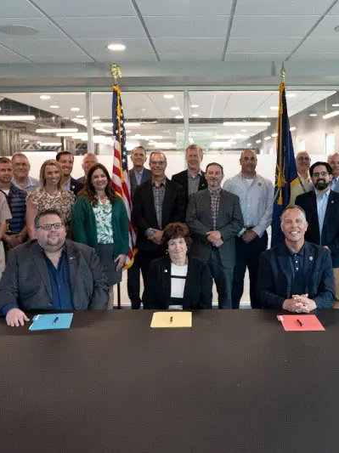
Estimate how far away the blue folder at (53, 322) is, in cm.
226.8
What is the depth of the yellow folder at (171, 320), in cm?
229.7
